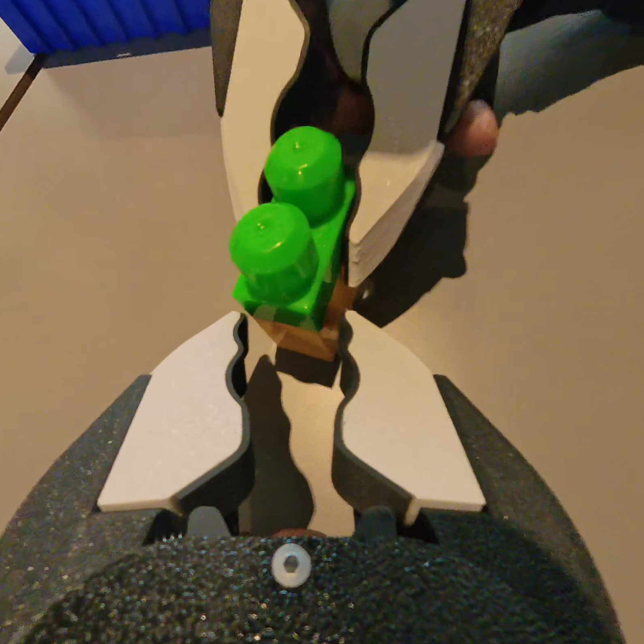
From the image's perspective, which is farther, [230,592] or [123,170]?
[123,170]

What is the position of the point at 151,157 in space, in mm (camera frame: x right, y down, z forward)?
(-131, -124, 247)

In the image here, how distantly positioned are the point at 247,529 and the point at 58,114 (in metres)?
0.379

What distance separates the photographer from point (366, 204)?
121mm

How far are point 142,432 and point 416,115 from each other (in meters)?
0.123

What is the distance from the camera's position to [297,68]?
0.121m

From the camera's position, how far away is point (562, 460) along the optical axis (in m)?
0.134

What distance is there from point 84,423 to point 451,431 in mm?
184

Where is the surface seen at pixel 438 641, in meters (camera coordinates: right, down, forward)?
(0.015, 0.041, 0.040)

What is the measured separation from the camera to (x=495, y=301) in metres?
0.165

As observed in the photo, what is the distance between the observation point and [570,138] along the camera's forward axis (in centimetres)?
20.0

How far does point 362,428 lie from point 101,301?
19.5cm

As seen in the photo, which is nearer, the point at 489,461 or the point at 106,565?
the point at 106,565

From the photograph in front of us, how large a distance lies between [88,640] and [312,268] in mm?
96

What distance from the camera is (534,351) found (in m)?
0.153

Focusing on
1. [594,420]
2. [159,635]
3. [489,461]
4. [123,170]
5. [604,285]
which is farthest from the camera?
[123,170]

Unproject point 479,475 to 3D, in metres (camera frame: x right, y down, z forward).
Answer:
(0.031, 0.031, 0.067)

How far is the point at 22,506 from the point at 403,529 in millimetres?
72

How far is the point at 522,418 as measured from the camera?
142 mm

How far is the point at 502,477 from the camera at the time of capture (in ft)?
0.219

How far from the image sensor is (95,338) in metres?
0.186

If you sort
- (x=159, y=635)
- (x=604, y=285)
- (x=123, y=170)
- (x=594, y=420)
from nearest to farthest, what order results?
(x=159, y=635)
(x=594, y=420)
(x=604, y=285)
(x=123, y=170)

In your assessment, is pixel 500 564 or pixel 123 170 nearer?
pixel 500 564
